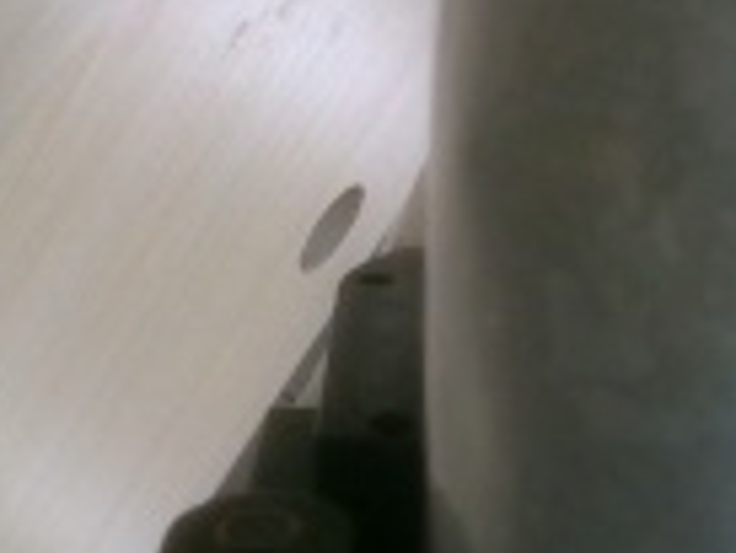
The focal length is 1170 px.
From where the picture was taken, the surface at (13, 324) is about 36.1 centimeters away.
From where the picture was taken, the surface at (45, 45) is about 30.0 centimeters away.
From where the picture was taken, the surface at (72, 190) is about 35.0 centimeters away.
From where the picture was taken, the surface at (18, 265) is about 34.9 centimeters away.
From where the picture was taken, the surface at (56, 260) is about 36.4 centimeters away.
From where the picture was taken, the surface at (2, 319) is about 35.7 centimeters away.
